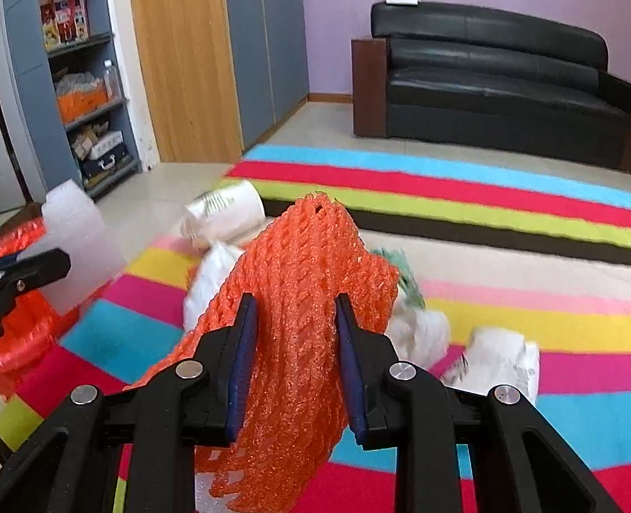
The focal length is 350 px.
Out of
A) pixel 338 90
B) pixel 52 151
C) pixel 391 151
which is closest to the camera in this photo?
pixel 52 151

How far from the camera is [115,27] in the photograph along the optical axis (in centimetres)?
111.6

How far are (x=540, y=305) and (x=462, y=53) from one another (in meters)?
1.98

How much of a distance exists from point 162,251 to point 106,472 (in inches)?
12.80

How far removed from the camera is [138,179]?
1515 millimetres

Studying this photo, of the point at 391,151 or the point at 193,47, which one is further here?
the point at 391,151

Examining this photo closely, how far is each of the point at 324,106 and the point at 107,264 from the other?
2354 mm

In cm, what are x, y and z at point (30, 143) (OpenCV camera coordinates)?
(-133.1, -48.8, 114.8)

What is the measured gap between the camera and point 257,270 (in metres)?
0.13

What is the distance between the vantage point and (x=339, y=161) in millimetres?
514

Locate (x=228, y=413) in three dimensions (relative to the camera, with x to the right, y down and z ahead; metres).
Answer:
(-0.019, 0.035, 0.071)

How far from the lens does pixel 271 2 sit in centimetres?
149.1

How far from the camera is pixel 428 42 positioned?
1.74 meters

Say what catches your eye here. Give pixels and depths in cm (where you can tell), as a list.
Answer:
- white cup-like wad [229, 209]: 34.7 cm
- printed paper wad [499, 361]: 18.1 cm
- orange foam net sleeve [308, 327]

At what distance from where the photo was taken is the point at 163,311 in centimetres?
28.5

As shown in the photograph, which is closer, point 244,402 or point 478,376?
point 244,402

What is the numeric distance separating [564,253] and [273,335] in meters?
0.36

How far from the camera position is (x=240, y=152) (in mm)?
1529
